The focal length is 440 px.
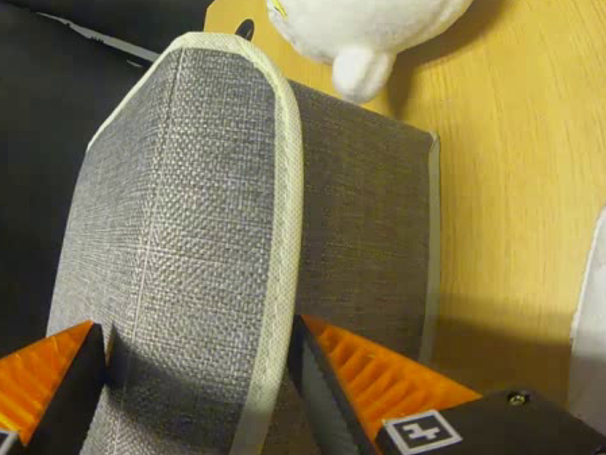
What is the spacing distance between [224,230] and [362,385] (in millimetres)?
66

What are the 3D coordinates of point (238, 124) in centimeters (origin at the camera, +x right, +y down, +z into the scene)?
(-2.1, -3.8, 14.0)

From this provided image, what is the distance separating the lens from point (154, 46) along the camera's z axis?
0.898 metres

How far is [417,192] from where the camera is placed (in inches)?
9.35

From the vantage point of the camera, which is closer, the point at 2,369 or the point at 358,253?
the point at 2,369

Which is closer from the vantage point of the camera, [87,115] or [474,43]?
[474,43]

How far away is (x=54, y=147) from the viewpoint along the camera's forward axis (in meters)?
0.815

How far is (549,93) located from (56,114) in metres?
0.920

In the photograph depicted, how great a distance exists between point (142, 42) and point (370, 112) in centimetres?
88.1

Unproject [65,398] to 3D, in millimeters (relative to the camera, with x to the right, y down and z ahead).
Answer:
(-55, 53, 93)

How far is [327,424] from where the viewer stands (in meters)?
0.106

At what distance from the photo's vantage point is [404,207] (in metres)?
0.227

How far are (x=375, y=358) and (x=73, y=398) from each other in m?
0.083

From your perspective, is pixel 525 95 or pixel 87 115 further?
pixel 87 115

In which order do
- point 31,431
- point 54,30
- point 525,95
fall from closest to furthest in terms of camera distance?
point 31,431 < point 525,95 < point 54,30

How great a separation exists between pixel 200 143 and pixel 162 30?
857 millimetres

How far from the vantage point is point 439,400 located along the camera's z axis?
0.098 metres

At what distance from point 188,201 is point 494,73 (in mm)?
204

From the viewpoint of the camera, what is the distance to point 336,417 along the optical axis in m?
0.099

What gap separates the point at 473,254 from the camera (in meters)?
0.234

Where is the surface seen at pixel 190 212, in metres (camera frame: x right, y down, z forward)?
(-0.035, -0.005, 0.135)

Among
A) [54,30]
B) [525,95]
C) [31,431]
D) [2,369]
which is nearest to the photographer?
[31,431]

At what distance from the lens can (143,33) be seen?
84.0 centimetres
